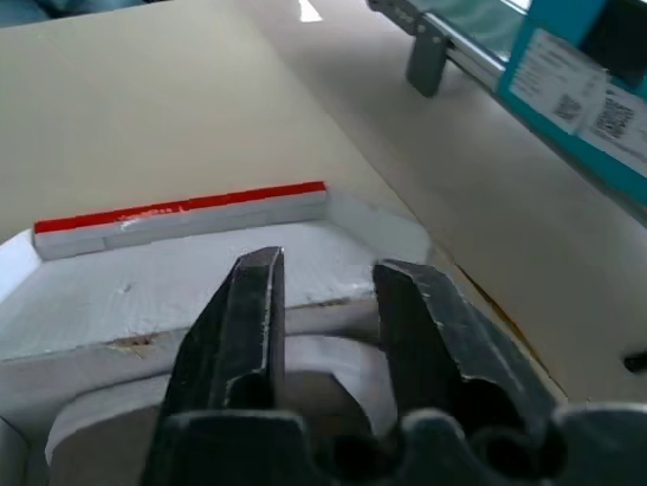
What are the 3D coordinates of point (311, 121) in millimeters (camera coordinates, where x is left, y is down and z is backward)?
(11, -108, -416)

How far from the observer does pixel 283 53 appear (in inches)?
19.19

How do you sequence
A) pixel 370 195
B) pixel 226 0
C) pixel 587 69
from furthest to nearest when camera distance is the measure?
pixel 226 0, pixel 370 195, pixel 587 69

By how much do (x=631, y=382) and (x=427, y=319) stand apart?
0.887ft

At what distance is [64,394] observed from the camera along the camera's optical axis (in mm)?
188

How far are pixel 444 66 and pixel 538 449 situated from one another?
0.402 meters

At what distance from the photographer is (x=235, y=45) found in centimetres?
49.3

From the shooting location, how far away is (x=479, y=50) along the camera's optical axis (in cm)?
36.8

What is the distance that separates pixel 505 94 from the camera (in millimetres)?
319

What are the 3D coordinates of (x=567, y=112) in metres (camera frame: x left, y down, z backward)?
(-0.146, -0.078, -0.286)

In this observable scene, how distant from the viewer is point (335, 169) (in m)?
0.377

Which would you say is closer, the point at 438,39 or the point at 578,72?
the point at 578,72

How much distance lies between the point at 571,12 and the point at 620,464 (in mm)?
283

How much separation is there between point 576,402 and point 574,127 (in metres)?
0.161

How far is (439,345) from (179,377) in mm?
40

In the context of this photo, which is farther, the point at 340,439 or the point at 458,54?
the point at 458,54

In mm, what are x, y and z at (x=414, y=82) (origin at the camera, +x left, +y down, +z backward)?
(-86, -153, -450)

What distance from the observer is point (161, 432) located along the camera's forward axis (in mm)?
60

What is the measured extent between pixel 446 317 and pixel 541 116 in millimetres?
272

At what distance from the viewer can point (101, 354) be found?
0.589ft

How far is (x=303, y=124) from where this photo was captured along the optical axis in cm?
41.1

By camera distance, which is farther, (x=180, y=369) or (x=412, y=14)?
(x=412, y=14)

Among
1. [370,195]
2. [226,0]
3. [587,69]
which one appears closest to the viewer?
[587,69]
